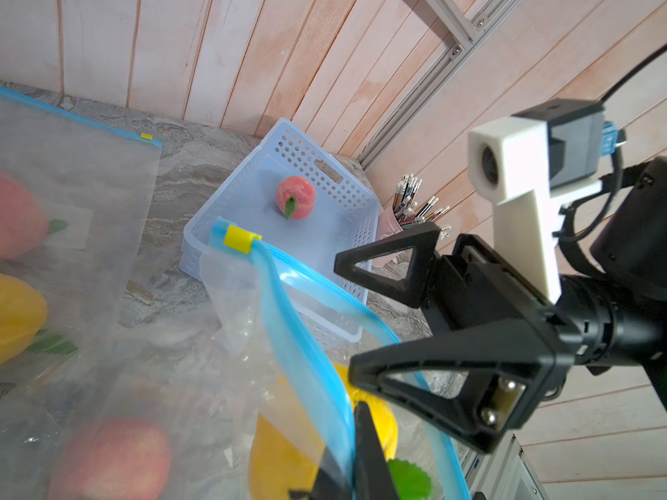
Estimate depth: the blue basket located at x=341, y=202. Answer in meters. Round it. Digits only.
0.60
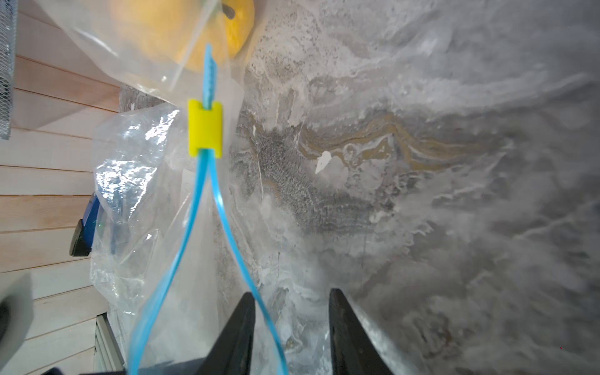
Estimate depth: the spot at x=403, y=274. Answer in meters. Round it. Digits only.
0.09
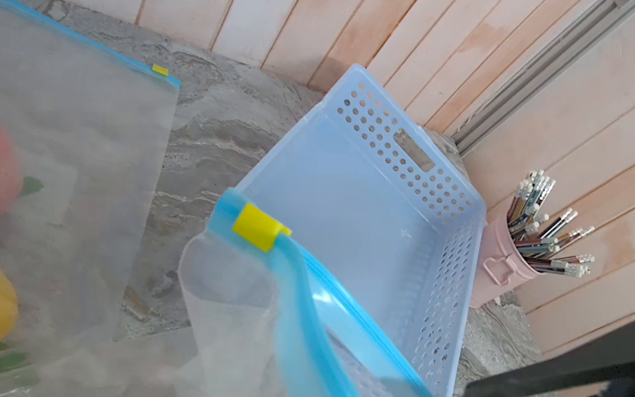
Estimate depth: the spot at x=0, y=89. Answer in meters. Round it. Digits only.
0.40
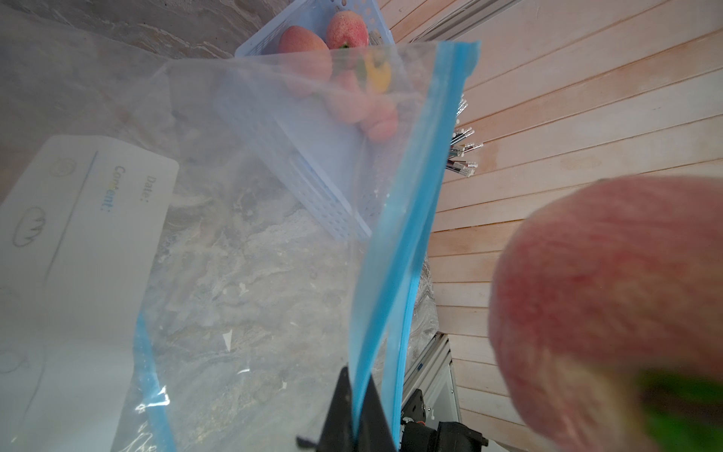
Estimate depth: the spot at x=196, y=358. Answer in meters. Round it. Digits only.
0.23
